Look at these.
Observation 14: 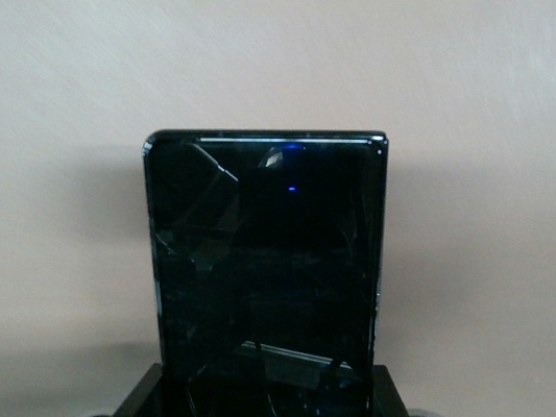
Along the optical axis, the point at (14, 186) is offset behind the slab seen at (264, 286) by 35 millimetres.
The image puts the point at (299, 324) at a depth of 128 millimetres.
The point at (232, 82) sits 164 millimetres from the camera.
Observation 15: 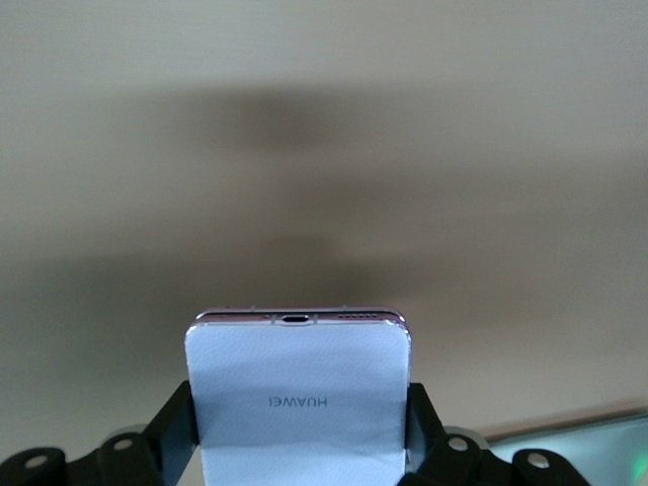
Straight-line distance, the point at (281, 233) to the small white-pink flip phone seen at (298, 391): 123 millimetres.
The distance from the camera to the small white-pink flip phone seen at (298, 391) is 126 millimetres.
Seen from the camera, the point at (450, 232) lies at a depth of 252 millimetres.
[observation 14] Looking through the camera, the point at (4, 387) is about 179 millimetres away.
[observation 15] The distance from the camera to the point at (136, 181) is 208 millimetres.
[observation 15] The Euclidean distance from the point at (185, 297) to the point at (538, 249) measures 235 millimetres.
